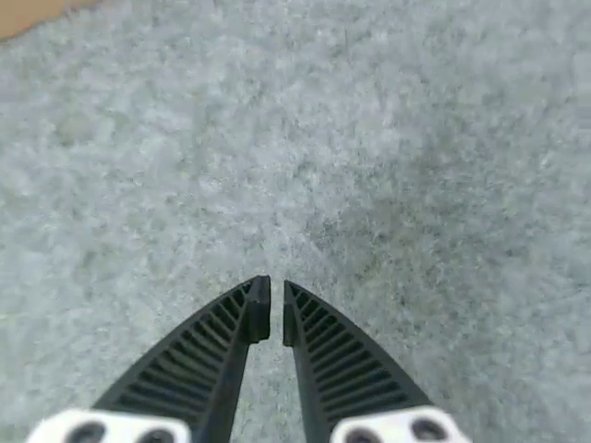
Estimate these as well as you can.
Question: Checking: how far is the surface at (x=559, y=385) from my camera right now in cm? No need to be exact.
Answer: approx. 19 centimeters

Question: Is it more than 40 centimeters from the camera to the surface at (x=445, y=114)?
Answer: nope

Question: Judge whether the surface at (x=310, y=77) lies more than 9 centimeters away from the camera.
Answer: yep

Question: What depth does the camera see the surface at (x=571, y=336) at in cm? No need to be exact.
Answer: approx. 19 centimeters

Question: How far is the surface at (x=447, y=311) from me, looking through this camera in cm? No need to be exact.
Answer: approx. 20 centimeters

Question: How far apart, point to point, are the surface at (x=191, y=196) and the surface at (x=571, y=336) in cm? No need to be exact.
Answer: approx. 19 centimeters

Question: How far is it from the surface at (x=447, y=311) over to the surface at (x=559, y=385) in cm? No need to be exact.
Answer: approx. 6 centimeters

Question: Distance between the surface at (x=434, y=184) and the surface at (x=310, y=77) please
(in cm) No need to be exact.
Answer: approx. 9 centimeters

